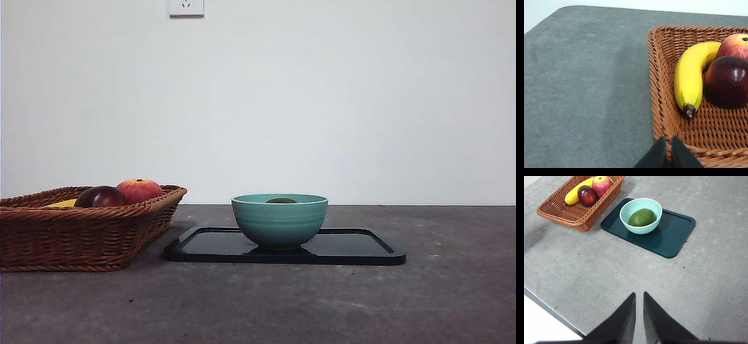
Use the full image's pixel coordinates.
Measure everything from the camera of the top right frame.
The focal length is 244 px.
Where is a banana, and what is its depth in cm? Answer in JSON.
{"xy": [690, 74], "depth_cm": 31.4}
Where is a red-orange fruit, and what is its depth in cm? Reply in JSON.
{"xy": [744, 47], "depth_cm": 34.1}
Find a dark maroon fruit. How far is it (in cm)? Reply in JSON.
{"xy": [729, 80], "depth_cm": 29.8}
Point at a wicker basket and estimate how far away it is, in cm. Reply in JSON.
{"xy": [659, 95], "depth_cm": 24.5}
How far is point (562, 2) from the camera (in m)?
0.692
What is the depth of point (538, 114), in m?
0.308
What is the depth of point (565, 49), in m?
0.464
